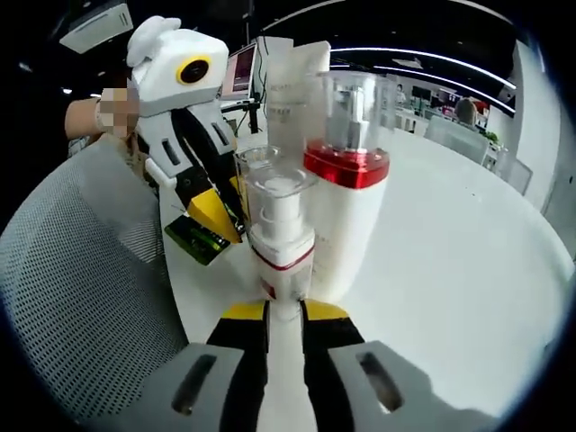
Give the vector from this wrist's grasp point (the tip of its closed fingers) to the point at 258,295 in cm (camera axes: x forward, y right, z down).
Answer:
(3.3, -3.7, 1.8)

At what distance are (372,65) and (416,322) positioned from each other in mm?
6454

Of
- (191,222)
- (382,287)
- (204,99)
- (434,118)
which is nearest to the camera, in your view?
(204,99)

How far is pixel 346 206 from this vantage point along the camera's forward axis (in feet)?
0.282

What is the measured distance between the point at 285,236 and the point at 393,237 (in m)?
0.190

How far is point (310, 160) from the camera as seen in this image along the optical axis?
0.086 meters

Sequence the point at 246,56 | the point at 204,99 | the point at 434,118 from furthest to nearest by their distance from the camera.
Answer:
the point at 434,118
the point at 246,56
the point at 204,99

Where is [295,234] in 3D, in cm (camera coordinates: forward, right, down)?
(8.4, 0.4, 0.8)

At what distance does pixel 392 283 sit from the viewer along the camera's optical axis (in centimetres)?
16.1

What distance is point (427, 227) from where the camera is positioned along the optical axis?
22.2 centimetres

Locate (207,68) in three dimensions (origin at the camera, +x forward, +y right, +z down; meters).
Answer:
(0.100, -0.059, -0.109)

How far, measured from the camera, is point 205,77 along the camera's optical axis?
0.109m

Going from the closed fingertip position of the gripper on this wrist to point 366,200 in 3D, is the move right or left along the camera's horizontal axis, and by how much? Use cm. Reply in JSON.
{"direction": "right", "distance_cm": 2.7}

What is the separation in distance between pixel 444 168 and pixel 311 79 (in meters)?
0.578

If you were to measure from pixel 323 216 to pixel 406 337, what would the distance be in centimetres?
13.5

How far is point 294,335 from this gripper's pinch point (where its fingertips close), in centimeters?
4.1

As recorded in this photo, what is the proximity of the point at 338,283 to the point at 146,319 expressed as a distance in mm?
183

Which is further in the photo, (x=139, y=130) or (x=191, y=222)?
(x=191, y=222)

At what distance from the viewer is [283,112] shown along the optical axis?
10.7 cm

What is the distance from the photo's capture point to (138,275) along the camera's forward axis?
0.528 feet

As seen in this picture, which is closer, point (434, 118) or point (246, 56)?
point (246, 56)

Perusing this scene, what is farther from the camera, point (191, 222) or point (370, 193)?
point (191, 222)

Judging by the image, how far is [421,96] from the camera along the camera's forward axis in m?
3.287

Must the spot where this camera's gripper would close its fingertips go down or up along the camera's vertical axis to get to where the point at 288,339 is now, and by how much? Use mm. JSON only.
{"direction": "down", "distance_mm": 43}

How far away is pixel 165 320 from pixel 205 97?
0.213 metres

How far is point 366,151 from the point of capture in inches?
3.04

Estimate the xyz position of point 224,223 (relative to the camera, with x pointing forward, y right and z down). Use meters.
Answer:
(0.134, -0.045, 0.006)
